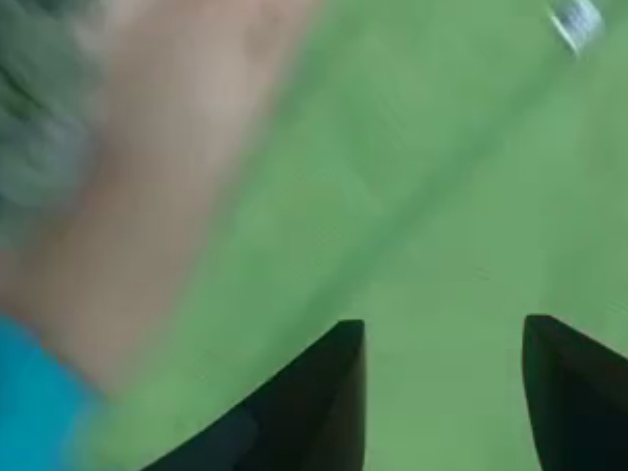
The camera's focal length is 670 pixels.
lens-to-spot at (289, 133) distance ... 287 millimeters
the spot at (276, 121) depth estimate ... 291 millimeters
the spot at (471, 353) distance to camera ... 230 millimeters
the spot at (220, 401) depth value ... 242 millimeters
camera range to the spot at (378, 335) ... 240 millimeters
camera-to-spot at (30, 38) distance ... 204 millimeters
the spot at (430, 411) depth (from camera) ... 225 millimeters
